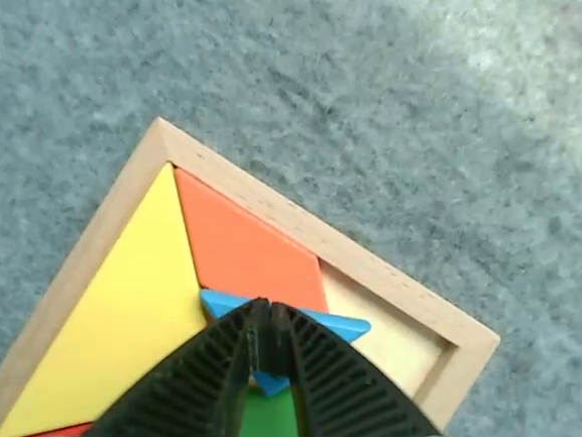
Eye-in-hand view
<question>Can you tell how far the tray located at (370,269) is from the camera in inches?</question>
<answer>5.3 inches.</answer>
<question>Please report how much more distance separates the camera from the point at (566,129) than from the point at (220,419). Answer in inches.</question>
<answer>2.2 inches.</answer>
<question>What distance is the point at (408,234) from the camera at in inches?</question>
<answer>5.6 inches.</answer>
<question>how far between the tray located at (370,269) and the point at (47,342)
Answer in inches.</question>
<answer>3.8 inches.</answer>
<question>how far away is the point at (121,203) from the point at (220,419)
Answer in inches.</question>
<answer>2.9 inches.</answer>
